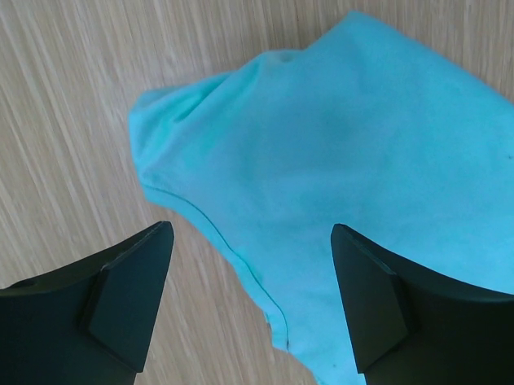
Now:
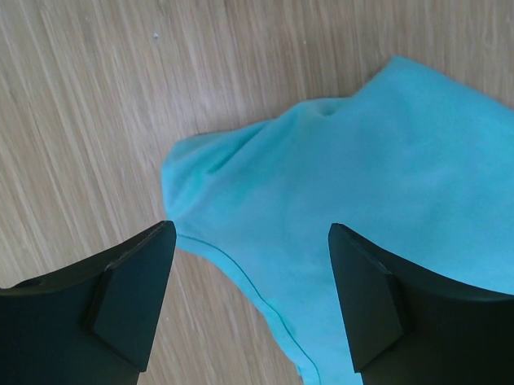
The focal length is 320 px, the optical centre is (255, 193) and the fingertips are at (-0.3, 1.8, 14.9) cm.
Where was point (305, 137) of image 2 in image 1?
[267, 87]
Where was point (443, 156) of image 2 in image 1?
[394, 106]
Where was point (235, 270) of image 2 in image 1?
[204, 223]
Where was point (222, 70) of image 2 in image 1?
[187, 21]
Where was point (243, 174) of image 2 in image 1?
[209, 124]
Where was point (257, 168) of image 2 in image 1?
[223, 120]
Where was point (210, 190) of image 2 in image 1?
[177, 140]
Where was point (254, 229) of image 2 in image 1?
[221, 180]
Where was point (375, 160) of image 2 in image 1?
[332, 111]
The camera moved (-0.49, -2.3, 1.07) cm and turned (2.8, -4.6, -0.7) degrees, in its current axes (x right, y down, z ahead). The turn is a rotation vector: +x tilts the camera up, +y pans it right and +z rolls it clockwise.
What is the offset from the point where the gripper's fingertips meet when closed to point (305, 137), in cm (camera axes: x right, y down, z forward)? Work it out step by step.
In image 1: (267, 87)
Lens distortion: small
Without the rotation = (267, 87) rotated by (-2.8, 4.6, 0.7) degrees = (294, 104)
Parallax in y = 104 - 137 = -33 px
Pixels from centre = 104 - 193 = -89 px
Depth = (focal length × move down - pixels from centre × move ahead) / parallax = (320 × (-2.3) - (-89) × 1.07) / (-33) = (-736 - (-95.23)) / (-33) = -640.77 / (-33) = 19.4 cm
Right of the camera = (x - centre x) × depth / focal length = (305 - 255) × 19.4 / 320 = 3.0 cm
Down from the camera = (y - centre y) × depth / focal length = (137 - 193) × 19.4 / 320 = -3.4 cm
Offset = (right, down, depth) - fingertips = (3.0, -3.4, 19.4) - (-0.3, 1.8, 14.9) = (3.3, -5.2, 4.5) cm
Between the fingers? no
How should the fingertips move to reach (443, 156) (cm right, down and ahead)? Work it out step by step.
In image 1: (394, 106)
Lens distortion: small
Without the rotation = (394, 106) rotated by (-2.8, 4.6, 0.7) degrees = (425, 121)
Parallax in y = 121 - 156 = -35 px
Pixels from centre = 121 - 193 = -72 px
Depth = (focal length × move down - pixels from centre × move ahead) / parallax = (320 × (-2.3) - (-72) × 1.07) / (-35) = (-736 - (-77.04)) / (-35) = -658.96 / (-35) = 18.8 cm
Right of the camera ≈ 11.2 cm
Down from the camera ≈ -2.2 cm
Offset = (right, down, depth) - fingertips = (11.2, -2.2, 18.8) - (-0.3, 1.8, 14.9) = (11.5, -4.0, 3.9) cm
Between the fingers? no
